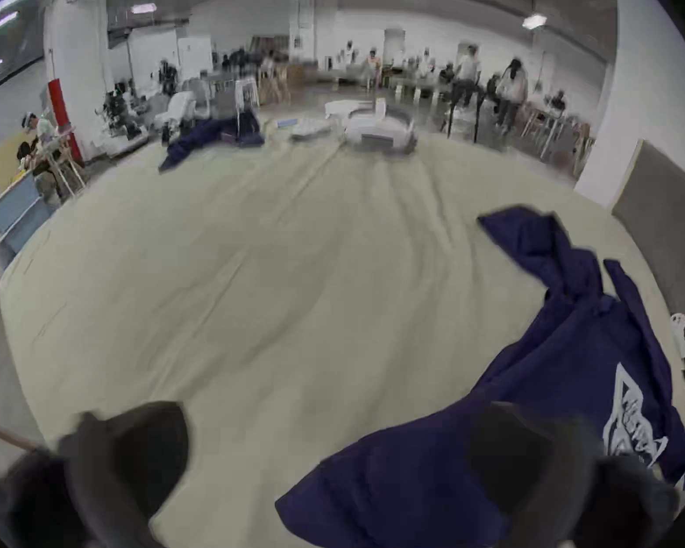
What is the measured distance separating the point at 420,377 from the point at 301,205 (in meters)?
0.290

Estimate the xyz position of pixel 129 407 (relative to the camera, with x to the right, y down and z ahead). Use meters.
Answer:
(-0.204, 0.126, 0.155)

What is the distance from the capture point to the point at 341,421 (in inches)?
6.88

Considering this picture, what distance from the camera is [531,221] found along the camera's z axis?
1.077ft

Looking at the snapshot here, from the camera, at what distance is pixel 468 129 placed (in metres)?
2.331

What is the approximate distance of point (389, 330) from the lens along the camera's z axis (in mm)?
233

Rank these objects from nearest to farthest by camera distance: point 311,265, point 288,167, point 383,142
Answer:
point 311,265, point 288,167, point 383,142

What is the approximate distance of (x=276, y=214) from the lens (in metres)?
0.354

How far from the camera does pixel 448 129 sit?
2391mm

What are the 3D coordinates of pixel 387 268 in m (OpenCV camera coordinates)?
(0.052, -0.006, 0.288)

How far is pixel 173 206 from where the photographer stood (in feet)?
1.254

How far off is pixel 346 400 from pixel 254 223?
0.267 metres

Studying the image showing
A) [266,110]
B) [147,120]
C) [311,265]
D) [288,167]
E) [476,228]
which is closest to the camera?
[311,265]

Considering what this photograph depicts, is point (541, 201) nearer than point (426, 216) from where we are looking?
No

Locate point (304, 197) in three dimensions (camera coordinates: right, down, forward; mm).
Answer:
(-60, -125, 388)

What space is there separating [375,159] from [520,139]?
15.993 feet

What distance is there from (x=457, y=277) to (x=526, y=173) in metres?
0.654

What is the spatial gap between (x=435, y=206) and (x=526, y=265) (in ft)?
0.568

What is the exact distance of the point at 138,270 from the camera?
0.900 ft

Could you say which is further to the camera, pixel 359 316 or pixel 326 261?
pixel 326 261

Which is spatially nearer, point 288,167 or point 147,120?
point 288,167

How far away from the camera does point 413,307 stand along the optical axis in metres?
0.253

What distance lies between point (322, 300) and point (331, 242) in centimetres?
9.2
